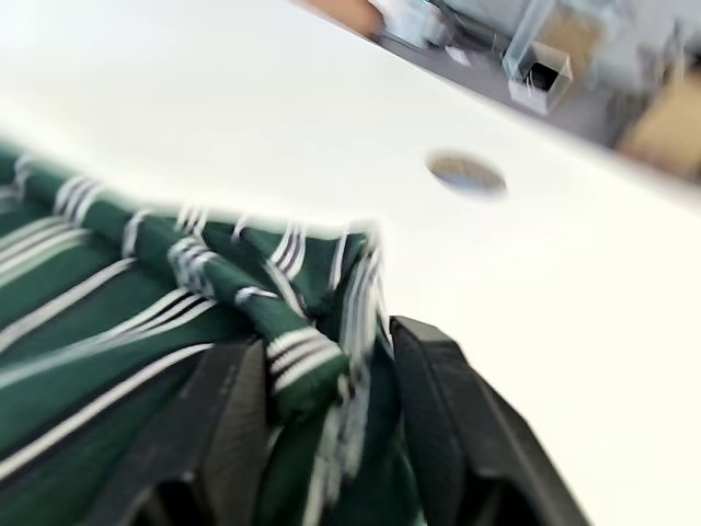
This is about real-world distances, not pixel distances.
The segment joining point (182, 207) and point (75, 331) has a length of 6 centimeters.
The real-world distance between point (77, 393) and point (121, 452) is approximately 2 centimeters.
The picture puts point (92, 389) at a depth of 8 centimeters.
